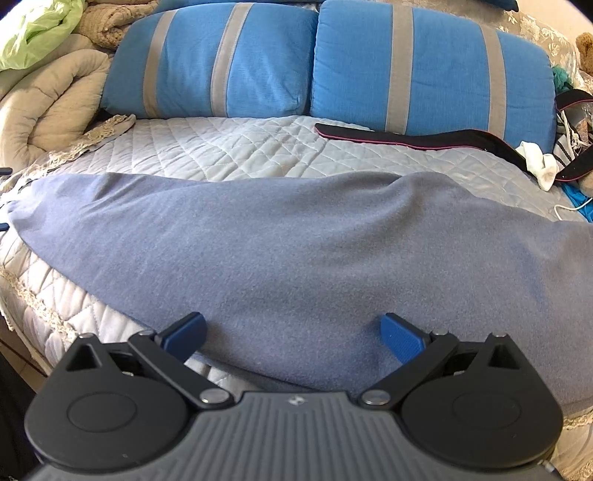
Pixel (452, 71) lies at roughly 40.3 cm from the camera.
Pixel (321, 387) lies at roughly 12.0 cm from the camera.
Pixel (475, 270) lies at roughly 17.1 cm from the camera.
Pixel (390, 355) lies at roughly 12.7 cm from the camera.
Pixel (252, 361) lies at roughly 12.9 cm from the camera.
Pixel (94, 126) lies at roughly 55.8 cm from the camera.
